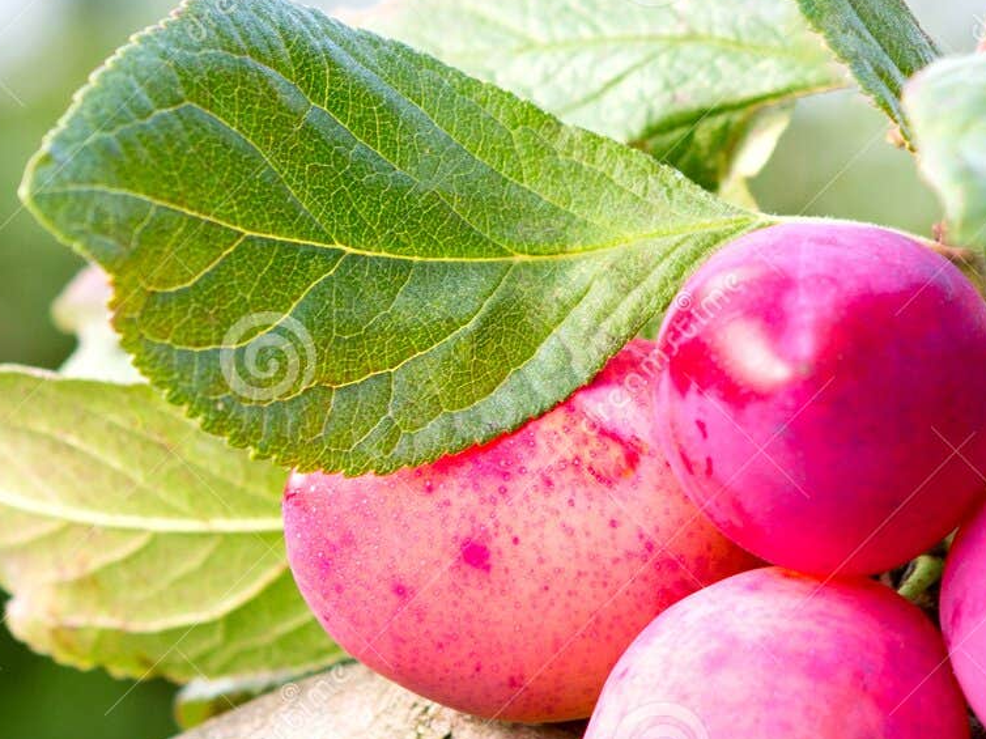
Q: What would you say the width of the green leaf seen at (x=356, y=234) is? Round it. Spell it out.
A: Four centimetres
Q: What would you say the width of the plum seen at (x=511, y=555) is? Round it. Spell it out.
A: Four centimetres
Q: how far away is the plum seen at (x=511, y=555) from the green leaf seen at (x=356, y=234)
Round it. Spell it out.
A: Four centimetres
